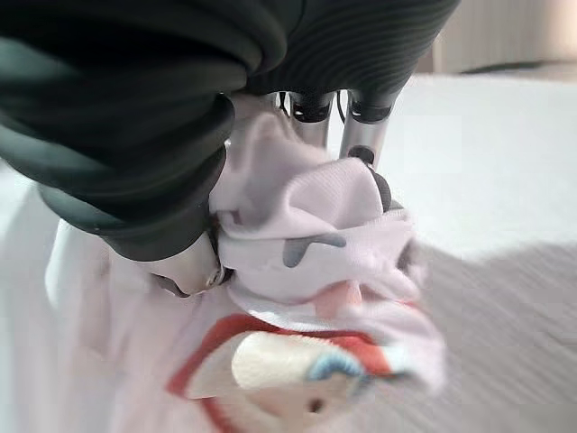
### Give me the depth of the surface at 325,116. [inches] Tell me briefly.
The surface at 325,116 is at a depth of 4.6 in.

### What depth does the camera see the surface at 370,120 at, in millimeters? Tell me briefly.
Looking through the camera, the surface at 370,120 is about 103 mm away.

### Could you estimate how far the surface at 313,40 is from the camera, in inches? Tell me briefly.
From the lens, the surface at 313,40 is about 2.7 in away.

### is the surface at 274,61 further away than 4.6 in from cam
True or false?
false

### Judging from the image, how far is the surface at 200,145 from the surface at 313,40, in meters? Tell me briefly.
Measured in 3D, the distance from the surface at 200,145 to the surface at 313,40 is 0.038 m.

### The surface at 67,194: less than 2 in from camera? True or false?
false

